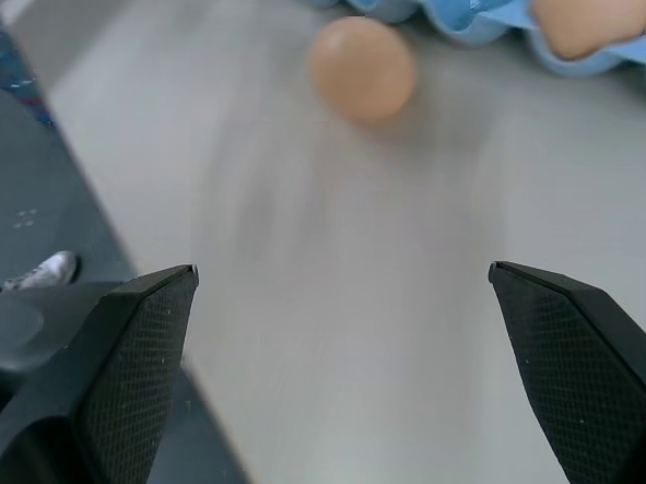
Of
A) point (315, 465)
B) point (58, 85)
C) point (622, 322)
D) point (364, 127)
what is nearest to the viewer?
point (622, 322)

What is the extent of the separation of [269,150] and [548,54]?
0.14 metres

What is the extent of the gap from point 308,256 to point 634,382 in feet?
0.47

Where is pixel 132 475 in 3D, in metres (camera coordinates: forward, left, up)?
(0.066, 0.030, -0.036)

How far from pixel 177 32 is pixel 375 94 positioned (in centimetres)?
17.2

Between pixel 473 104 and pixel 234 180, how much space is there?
0.402ft

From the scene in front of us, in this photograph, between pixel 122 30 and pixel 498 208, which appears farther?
pixel 122 30

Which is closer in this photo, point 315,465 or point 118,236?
point 315,465

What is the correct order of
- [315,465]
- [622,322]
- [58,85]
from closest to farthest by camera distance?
[622,322]
[315,465]
[58,85]

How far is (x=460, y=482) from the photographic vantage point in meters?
0.13

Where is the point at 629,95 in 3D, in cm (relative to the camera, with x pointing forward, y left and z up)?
(18.3, -13.1, 6.3)

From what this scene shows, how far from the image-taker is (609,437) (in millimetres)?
63

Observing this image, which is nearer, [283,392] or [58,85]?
[283,392]

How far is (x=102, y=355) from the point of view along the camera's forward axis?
61mm

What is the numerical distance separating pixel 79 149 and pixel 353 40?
18.1 centimetres

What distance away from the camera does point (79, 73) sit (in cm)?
29.7

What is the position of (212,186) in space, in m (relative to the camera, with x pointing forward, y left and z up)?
(0.224, 0.057, 0.029)

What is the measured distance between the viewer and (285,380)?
0.563 ft

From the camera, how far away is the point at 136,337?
69 mm

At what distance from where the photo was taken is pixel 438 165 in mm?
193

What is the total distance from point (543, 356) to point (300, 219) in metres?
0.14

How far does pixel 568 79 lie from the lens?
0.638ft

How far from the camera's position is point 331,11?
252 millimetres
